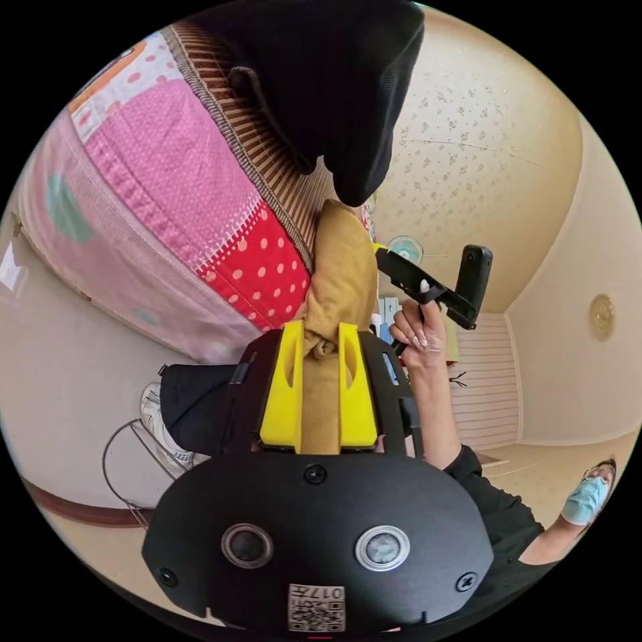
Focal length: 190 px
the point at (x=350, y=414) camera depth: 7.1 cm
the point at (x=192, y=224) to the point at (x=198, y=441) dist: 45.5 cm
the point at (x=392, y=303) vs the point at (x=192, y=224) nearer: the point at (x=192, y=224)
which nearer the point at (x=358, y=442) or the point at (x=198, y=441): the point at (x=358, y=442)
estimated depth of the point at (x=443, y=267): 229.2 cm
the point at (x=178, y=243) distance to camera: 10.1 cm
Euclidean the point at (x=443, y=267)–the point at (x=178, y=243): 291.2 cm
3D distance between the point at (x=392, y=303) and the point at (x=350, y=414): 313.1 cm
